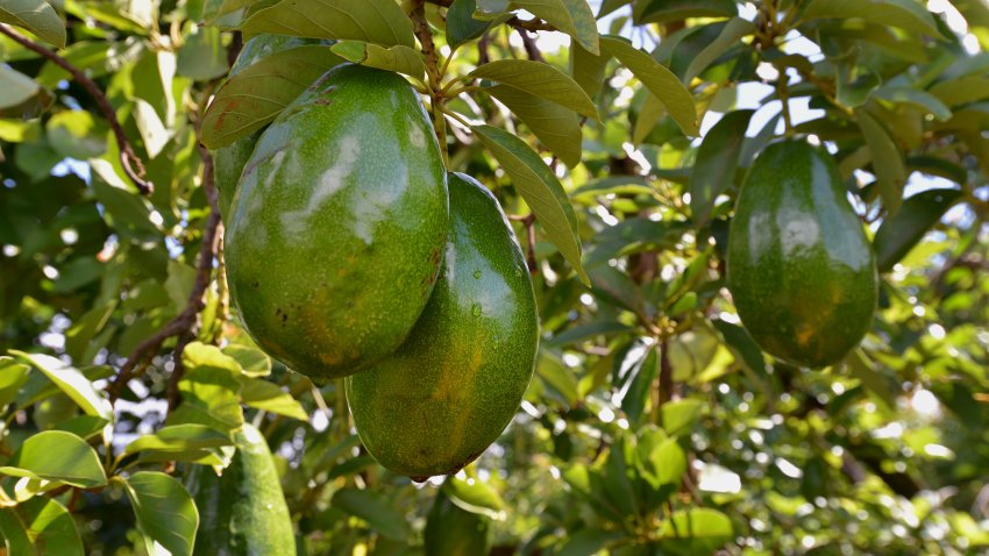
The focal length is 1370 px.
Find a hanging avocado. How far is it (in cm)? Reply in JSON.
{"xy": [799, 258], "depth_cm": 85.9}
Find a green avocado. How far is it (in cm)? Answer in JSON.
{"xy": [339, 225], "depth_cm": 58.1}
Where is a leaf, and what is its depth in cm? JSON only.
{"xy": [538, 191], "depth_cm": 65.9}
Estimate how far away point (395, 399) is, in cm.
64.5
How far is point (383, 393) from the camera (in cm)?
64.9
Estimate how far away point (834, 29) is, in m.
0.918
